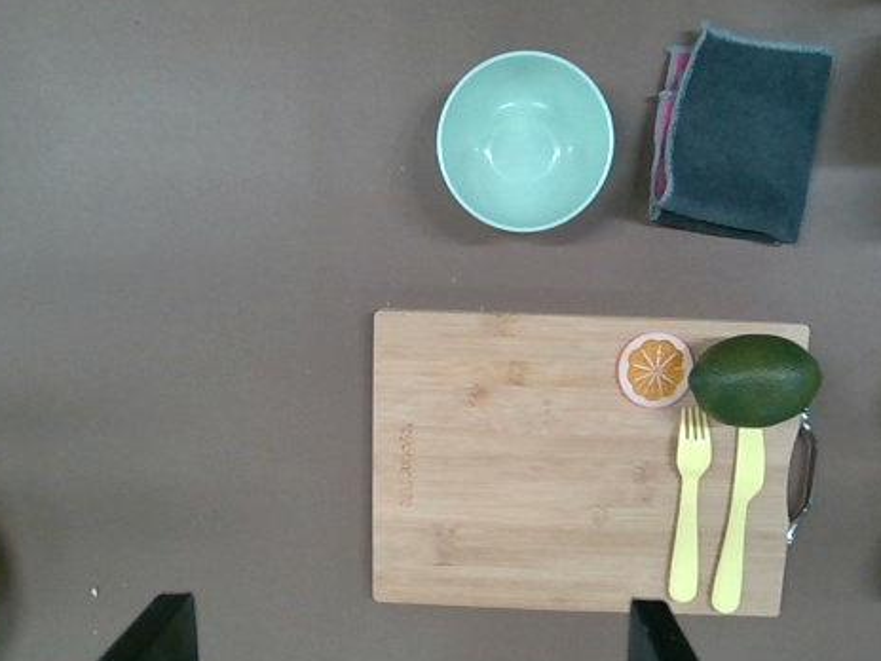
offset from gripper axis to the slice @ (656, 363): Right 0.16 metres, then up 0.00 metres.
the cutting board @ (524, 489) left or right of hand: Right.
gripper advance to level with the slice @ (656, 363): 0.39 metres.
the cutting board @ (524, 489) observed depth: 0.57 metres.
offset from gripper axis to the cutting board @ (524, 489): Right 0.06 metres, then down 0.10 metres.
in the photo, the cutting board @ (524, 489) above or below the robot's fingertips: Above.
